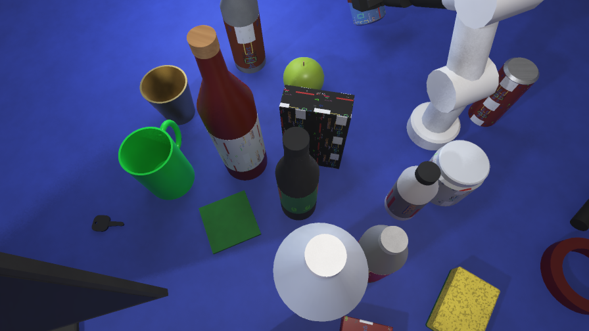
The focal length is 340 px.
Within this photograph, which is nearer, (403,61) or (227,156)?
(227,156)

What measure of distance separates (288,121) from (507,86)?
351 mm

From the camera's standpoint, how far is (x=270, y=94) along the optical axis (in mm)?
678

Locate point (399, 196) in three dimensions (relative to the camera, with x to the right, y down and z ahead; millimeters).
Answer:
(154, 46, 501)

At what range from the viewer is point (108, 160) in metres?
0.627

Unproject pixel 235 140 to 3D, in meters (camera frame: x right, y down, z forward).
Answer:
(-0.081, -0.035, 0.470)

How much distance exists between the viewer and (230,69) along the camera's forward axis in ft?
2.321

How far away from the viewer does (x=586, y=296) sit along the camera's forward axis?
0.513 metres

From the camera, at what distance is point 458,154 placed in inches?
19.86

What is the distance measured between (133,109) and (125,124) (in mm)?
36

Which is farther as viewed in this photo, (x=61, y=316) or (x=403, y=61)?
(x=403, y=61)

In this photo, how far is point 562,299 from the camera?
500 millimetres

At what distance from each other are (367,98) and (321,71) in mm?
111

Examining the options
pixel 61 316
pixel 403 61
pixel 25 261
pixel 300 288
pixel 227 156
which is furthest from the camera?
pixel 403 61

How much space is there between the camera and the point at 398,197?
0.504m

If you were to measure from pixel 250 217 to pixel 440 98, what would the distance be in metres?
0.353

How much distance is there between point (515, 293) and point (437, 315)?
0.142 meters

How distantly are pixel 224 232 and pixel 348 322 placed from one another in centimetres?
23.7

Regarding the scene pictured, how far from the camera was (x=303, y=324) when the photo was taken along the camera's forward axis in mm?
506

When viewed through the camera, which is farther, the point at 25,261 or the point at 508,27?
the point at 508,27

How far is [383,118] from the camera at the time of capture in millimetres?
650

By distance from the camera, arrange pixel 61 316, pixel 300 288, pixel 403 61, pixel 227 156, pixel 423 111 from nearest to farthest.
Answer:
pixel 300 288 → pixel 61 316 → pixel 227 156 → pixel 423 111 → pixel 403 61

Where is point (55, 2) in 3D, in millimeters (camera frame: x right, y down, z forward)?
(-564, -386, 802)
